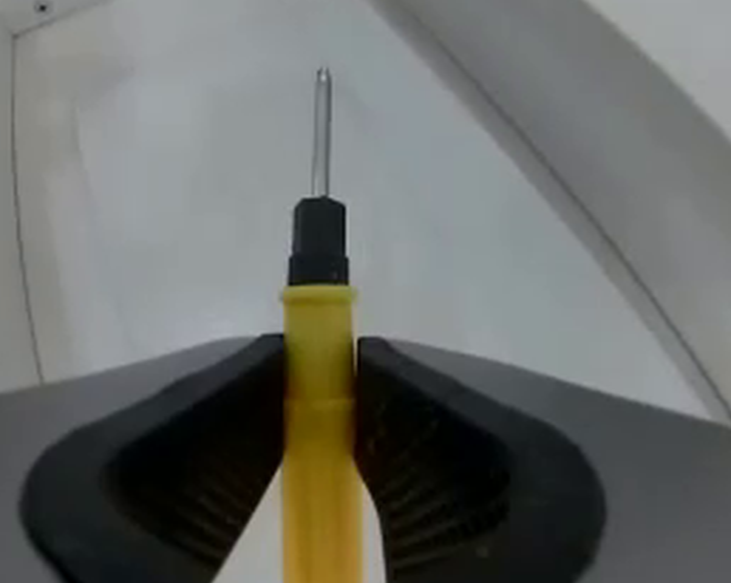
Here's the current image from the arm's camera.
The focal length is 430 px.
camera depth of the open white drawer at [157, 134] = 208 mm
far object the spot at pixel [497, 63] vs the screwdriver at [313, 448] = the spot at pixel [497, 63]
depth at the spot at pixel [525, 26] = 170 mm
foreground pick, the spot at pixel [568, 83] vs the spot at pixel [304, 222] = the spot at pixel [304, 222]
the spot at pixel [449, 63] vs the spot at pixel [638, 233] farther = the spot at pixel [449, 63]
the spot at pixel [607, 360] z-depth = 188 mm
